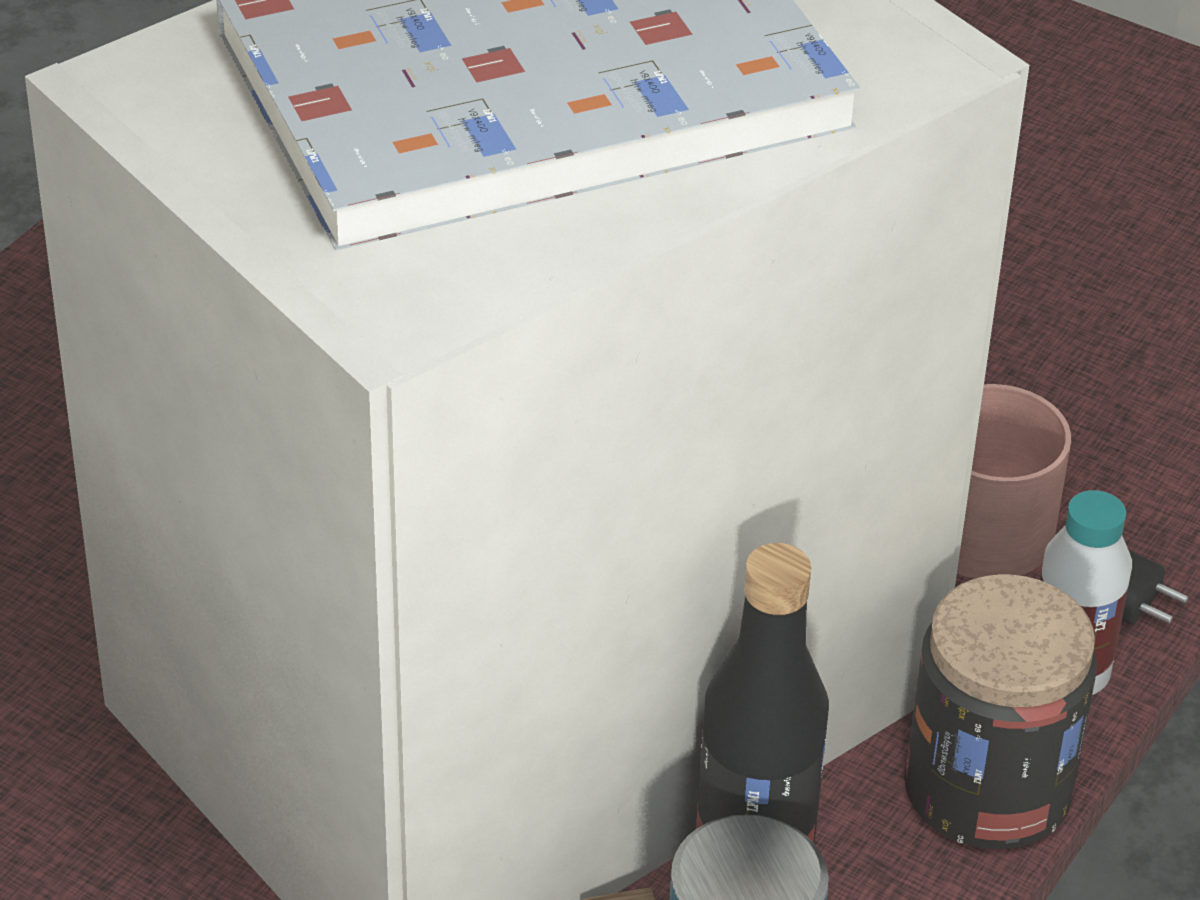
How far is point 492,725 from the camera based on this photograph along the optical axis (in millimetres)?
1434

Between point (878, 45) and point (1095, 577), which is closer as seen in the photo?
point (878, 45)

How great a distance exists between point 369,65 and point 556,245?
12.8cm

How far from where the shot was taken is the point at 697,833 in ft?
4.863

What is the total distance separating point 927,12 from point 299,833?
0.497m

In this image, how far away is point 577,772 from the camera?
1.505 meters

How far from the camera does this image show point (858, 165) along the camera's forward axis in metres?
1.371

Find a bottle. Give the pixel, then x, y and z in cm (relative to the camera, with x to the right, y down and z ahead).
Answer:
(767, 704), at (7.9, 12.0, 147.6)

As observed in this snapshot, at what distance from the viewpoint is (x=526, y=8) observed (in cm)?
140.5

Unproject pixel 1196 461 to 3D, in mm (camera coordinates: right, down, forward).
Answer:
(352, 7, 1841)

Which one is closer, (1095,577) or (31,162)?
(1095,577)

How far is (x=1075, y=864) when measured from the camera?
8.692 feet

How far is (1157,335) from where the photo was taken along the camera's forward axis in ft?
6.310

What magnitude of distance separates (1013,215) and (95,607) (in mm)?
692

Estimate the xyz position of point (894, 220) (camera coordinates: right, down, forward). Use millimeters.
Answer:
(133, -104, 1414)

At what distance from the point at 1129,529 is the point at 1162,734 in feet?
3.289

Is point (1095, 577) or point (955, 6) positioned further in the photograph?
point (955, 6)

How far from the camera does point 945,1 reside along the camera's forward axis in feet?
7.150
